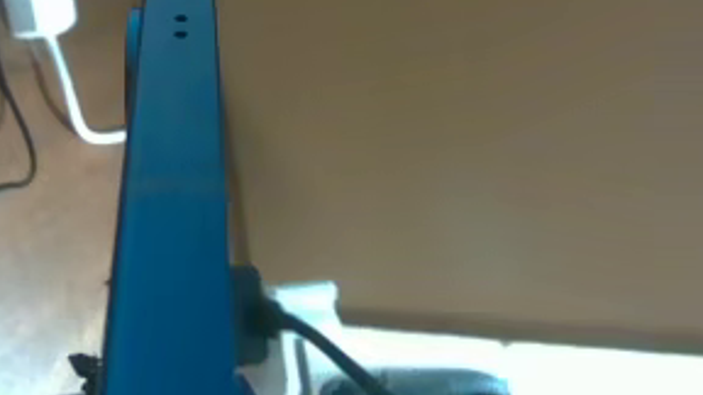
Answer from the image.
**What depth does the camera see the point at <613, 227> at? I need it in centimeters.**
It's roughly 89.6 centimeters from the lens.

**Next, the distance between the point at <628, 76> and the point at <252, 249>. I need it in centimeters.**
It's about 47.0 centimeters.

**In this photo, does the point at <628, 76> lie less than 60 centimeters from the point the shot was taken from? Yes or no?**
no

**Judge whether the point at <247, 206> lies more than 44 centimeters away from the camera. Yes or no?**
yes

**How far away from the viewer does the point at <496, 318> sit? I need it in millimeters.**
The depth is 955 millimeters.

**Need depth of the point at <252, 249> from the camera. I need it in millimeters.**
About 1017 millimeters.

